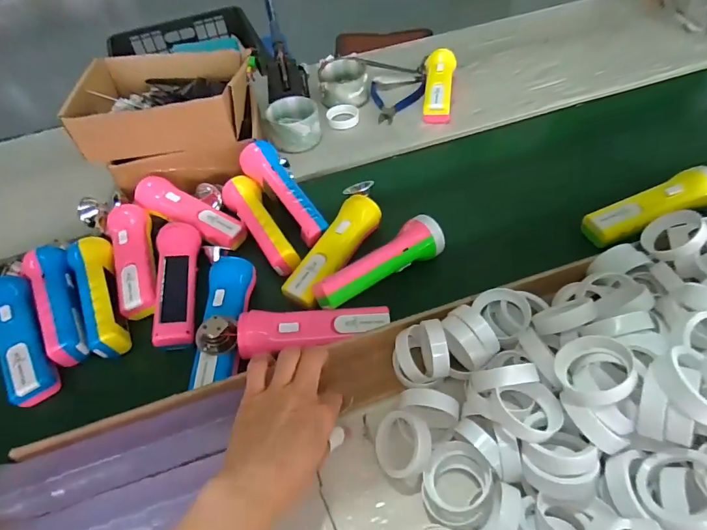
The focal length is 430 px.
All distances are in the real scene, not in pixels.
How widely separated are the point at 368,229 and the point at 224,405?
26.5 centimetres

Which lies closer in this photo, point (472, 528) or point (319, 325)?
point (472, 528)

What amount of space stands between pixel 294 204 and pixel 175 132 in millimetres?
186

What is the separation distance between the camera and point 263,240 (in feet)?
1.77

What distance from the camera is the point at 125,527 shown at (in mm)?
339

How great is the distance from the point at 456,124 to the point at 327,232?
325mm

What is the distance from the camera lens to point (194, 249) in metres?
0.54

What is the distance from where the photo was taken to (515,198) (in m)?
0.65

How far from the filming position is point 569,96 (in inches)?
29.18

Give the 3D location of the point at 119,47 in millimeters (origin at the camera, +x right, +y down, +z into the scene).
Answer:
(-708, -659, 1312)

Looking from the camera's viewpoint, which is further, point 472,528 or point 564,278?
point 564,278

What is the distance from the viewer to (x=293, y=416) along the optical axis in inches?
13.08

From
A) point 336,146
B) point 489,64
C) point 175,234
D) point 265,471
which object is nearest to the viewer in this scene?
point 265,471

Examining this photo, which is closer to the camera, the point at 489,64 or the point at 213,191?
the point at 213,191

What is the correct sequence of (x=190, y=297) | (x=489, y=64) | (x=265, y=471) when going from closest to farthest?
(x=265, y=471), (x=190, y=297), (x=489, y=64)

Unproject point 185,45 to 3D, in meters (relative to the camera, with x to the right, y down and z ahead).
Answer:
(-0.533, -0.694, 1.373)

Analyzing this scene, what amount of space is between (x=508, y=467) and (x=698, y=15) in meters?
0.98

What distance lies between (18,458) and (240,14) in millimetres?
1385

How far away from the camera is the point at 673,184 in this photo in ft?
1.71

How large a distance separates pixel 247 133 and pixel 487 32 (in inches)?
24.16

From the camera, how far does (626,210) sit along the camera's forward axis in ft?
1.70

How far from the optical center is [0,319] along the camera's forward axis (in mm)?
475

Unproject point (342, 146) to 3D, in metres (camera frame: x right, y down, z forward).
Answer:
(-0.017, -0.192, 0.701)
